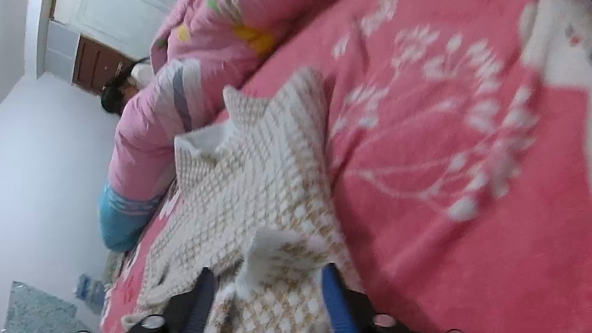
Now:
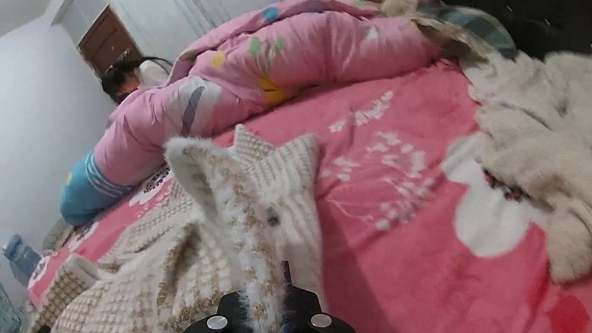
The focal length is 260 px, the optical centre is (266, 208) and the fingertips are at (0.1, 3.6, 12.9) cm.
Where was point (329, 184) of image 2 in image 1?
[348, 142]
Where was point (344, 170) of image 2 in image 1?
[367, 110]
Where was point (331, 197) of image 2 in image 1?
[356, 165]
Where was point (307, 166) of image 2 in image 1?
[302, 128]
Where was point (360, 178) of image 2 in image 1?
[396, 116]
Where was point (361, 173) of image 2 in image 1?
[395, 106]
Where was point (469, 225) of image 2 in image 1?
out of view
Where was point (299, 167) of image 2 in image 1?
[292, 135]
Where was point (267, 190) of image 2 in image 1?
[262, 181]
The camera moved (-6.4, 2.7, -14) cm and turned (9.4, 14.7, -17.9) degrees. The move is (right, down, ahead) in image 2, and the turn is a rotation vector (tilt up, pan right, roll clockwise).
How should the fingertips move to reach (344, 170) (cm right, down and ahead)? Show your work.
Match in image 1: (367, 110)
Lens distortion: too large to triangulate
Estimated depth ≈ 34.5 cm
Right of the camera ≈ 10.8 cm
Down from the camera ≈ -5.2 cm
From the fingertips = (right, down, depth) − fingertips = (10.8, -5.2, 34.5) − (0.1, 3.6, 12.9) = (10.7, -8.8, 21.6) cm
Between the fingers? no
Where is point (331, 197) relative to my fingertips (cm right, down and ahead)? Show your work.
Match in image 1: (356, 165)
Lens distortion: small
Without the rotation = (356, 165) rotated by (-9.4, -14.7, 17.9) degrees = (288, 227)
Disparity in x = 288 − 331 = -43 px
Pixels from centre = 288 − 266 = 22 px
Depth = (focal length × move right − pixels from centre × move ahead) ÷ disparity = (260 × (-6.4) − 22 × (-14)) ÷ (-43) = (-1664 − (-308)) ÷ (-43) = -1356 ÷ (-43) = 31.5 cm
Right of the camera ≈ 8.0 cm
Down from the camera ≈ -1.4 cm
From the fingertips = (right, down, depth) − fingertips = (8.0, -1.4, 31.5) − (0.1, 3.6, 12.9) = (7.9, -5.0, 18.6) cm
Between the fingers? no
